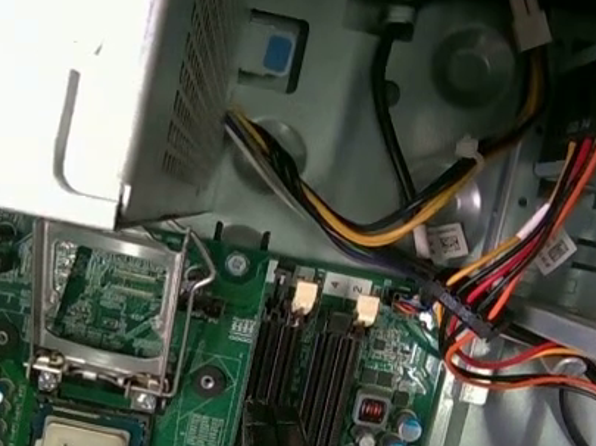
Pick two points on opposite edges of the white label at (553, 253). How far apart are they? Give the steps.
True span ≈ 1.3 cm
Edge pixels: (538, 269), (570, 238)
Apparent span = √((570 − 538)² + (269 − 238)²) = 45 px
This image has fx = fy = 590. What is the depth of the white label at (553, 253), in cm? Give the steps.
Distance = focal length × true span ÷ apparent span = 590 × 1.3 ÷ 45 = 17.0 cm
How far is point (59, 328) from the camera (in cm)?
20.9
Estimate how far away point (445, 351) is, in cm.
18.4
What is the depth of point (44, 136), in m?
0.062
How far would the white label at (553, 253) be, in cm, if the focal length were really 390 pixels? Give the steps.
Distance = focal length × true span ÷ apparent span = 390 × 1.3 ÷ 45 = 11.3 cm
